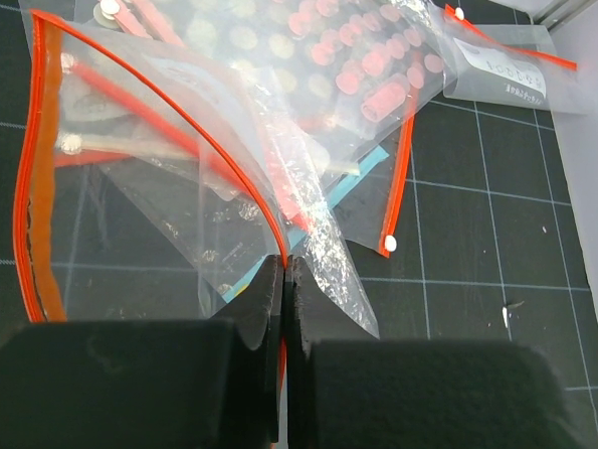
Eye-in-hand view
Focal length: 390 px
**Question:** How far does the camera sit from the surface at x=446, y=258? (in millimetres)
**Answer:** Depth: 415 mm.

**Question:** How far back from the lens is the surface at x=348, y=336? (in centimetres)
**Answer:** Estimated at 8 cm.

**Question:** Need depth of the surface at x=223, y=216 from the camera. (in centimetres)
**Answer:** That's 34 cm.

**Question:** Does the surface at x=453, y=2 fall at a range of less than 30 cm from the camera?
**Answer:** No.

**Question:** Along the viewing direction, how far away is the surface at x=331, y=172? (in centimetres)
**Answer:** Its depth is about 38 cm.

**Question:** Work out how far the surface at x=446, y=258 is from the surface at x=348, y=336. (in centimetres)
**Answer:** Straight line: 37 cm.

